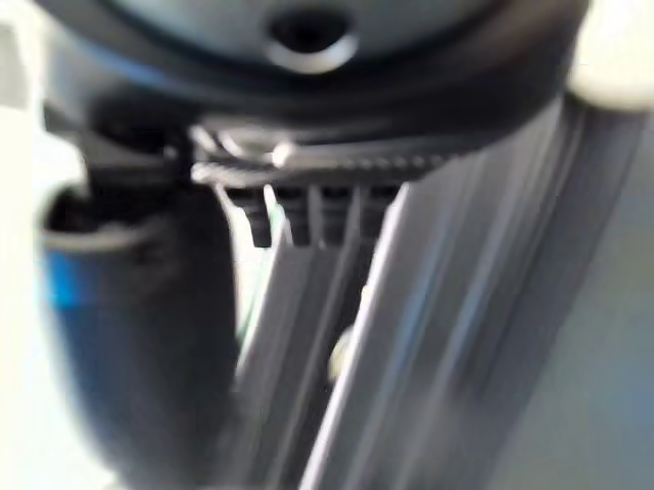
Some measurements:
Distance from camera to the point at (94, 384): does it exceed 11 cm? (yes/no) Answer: No.
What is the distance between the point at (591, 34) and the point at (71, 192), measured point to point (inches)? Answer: Roughly 12.7 in.
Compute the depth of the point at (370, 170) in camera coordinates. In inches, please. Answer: Roughly 2.6 in.
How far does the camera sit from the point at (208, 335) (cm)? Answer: Roughly 9.1 cm.
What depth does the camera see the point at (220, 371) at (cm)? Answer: Roughly 10.0 cm.
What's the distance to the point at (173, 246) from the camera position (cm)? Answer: Roughly 7.0 cm.
